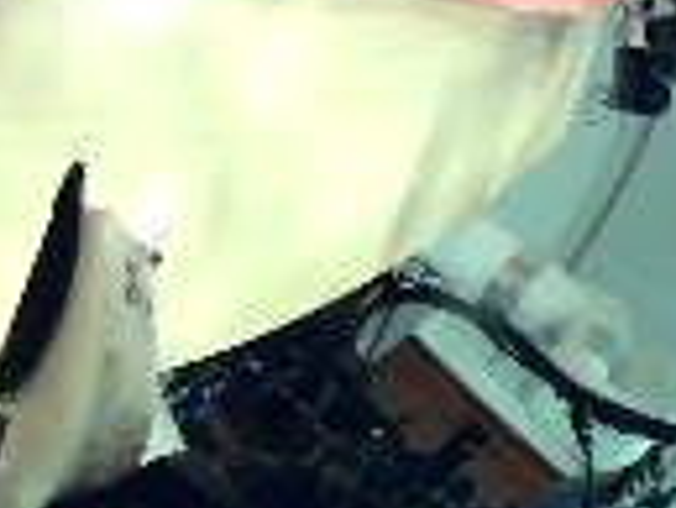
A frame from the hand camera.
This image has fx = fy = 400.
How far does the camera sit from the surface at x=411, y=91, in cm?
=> Somewhere near 26.5 centimetres.
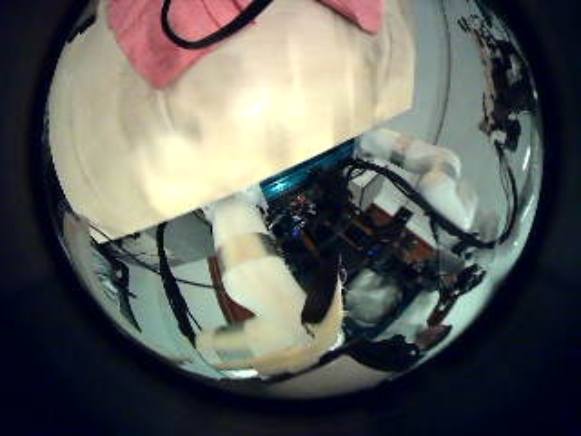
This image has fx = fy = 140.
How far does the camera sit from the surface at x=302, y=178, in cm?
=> Somewhere near 37.6 centimetres.
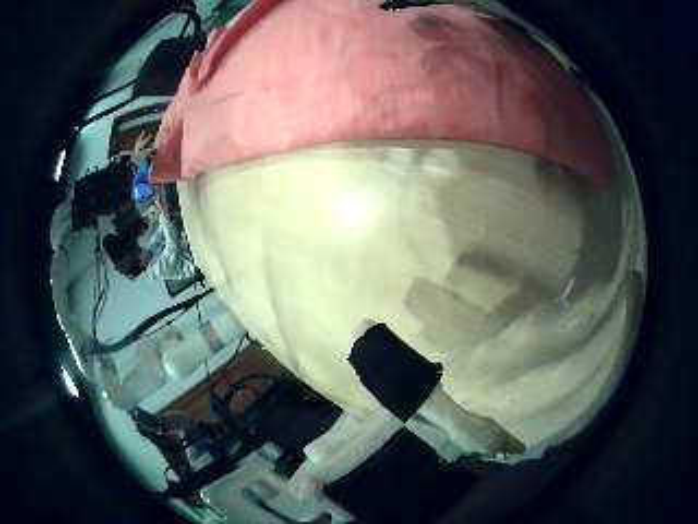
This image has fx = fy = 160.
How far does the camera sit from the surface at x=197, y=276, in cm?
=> Somewhere near 124.3 centimetres.
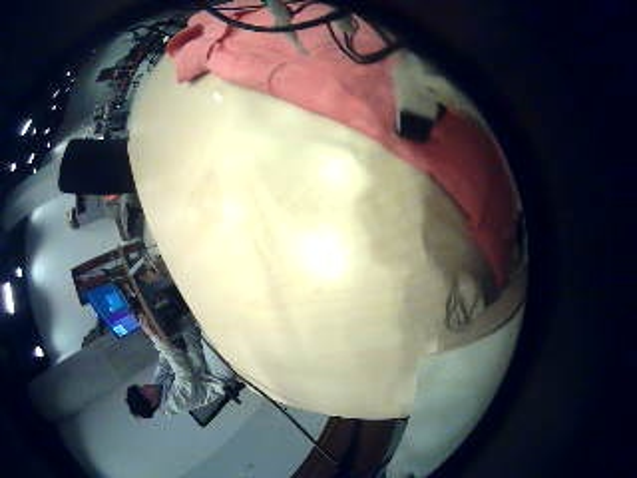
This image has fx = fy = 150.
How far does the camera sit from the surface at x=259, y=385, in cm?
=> Somewhere near 24.9 centimetres.
